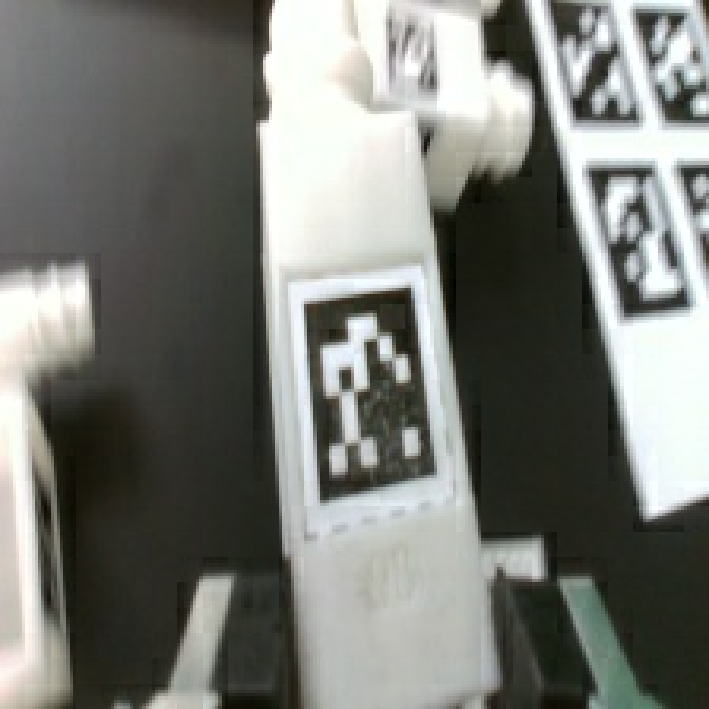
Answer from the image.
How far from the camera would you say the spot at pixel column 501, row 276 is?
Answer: 8.6 in from the camera.
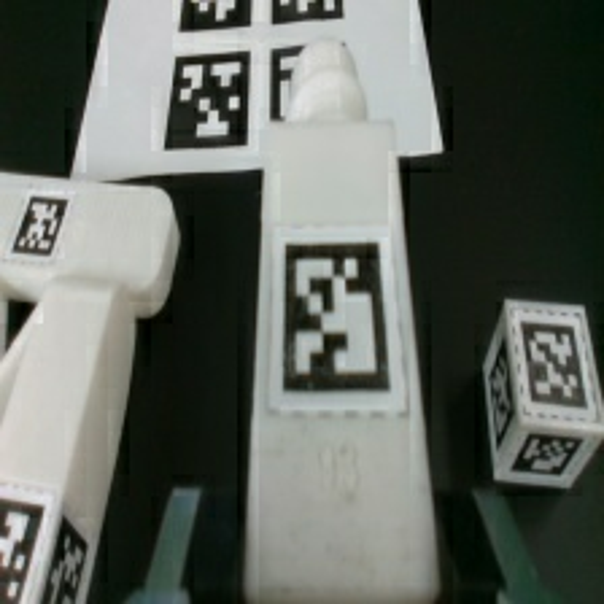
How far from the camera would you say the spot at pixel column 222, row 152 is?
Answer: 9.6 in from the camera.
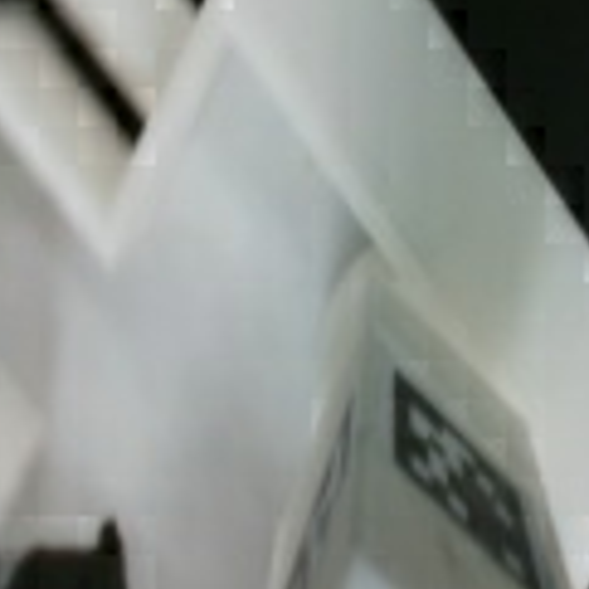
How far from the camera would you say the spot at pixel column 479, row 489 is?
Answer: 3.9 in from the camera.
